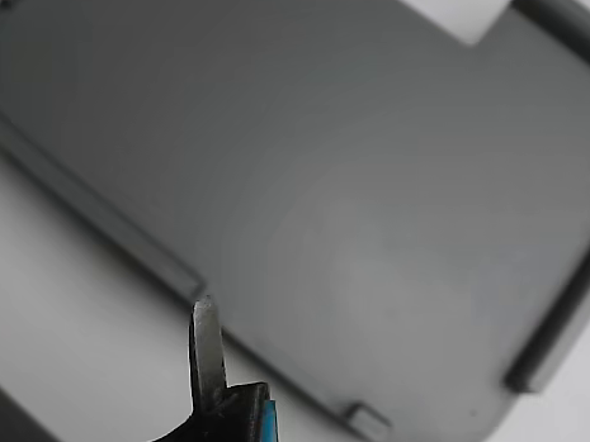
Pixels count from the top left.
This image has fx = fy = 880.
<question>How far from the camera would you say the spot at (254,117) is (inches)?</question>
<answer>12.1 in</answer>
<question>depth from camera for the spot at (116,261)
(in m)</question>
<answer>0.347 m</answer>
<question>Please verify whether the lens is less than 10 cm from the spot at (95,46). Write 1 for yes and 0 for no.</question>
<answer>0</answer>
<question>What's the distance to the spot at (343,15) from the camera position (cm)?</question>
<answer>31.9 cm</answer>
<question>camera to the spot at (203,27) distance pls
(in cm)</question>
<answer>31.7 cm</answer>
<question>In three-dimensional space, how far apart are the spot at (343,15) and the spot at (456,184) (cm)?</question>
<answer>7.7 cm</answer>
